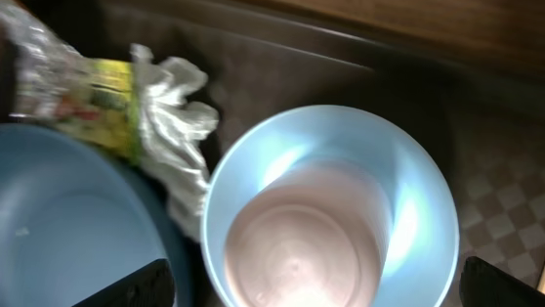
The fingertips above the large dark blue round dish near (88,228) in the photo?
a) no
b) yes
a
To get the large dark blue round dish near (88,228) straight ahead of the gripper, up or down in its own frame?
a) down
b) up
a
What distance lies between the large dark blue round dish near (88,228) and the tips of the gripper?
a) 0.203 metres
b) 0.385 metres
a
